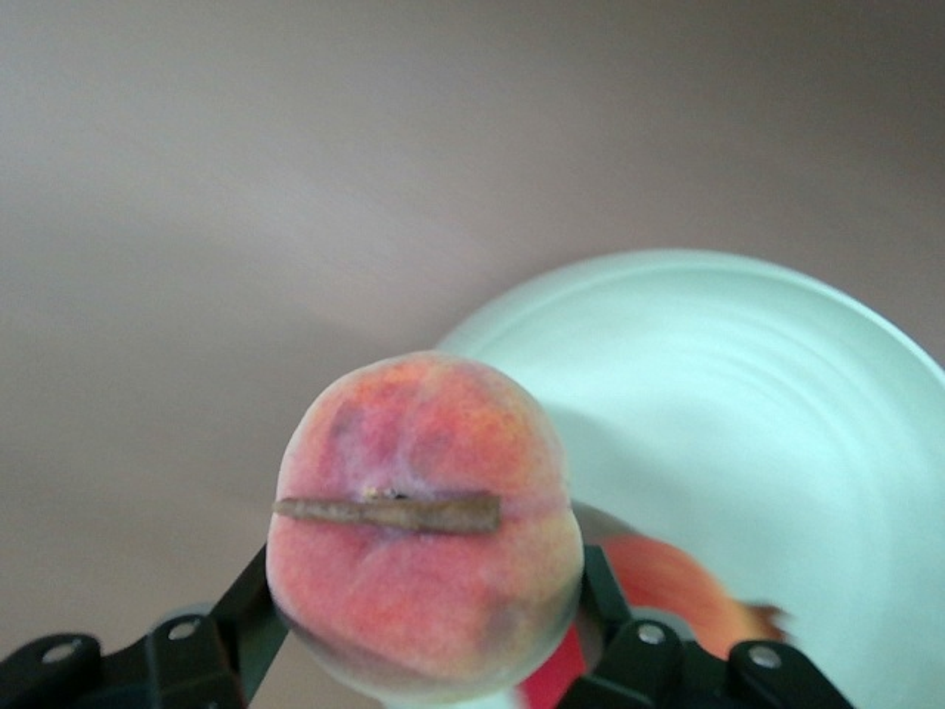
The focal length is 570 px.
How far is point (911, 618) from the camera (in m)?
0.219
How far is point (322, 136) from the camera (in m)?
0.240
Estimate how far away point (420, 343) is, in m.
0.239
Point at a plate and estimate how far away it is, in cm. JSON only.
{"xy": [737, 384], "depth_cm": 22.4}
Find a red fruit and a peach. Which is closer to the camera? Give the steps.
Red fruit: at (672, 584), depth ≈ 18.6 cm
Peach: at (421, 517), depth ≈ 12.3 cm
Depths: 12.3 < 18.6
Closer: peach
